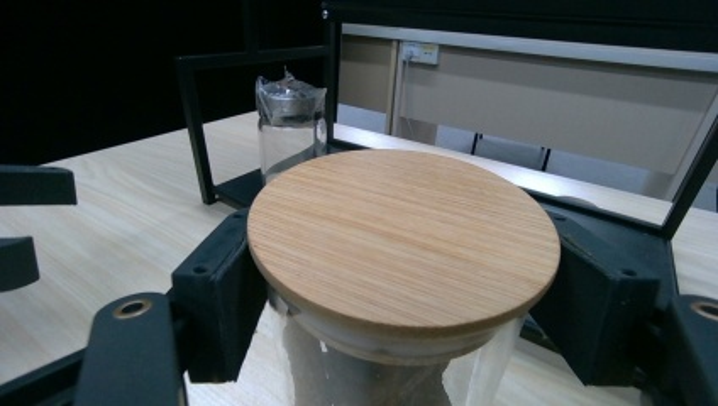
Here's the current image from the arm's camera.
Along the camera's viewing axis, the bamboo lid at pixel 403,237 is 2.5 in out.
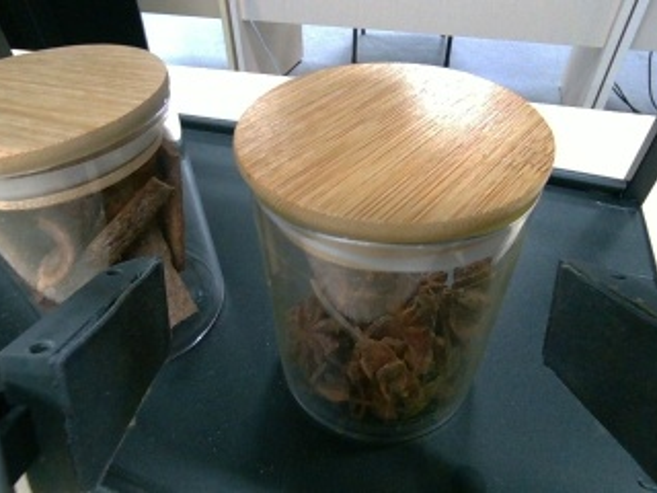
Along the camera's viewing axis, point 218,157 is 9.9 in out.
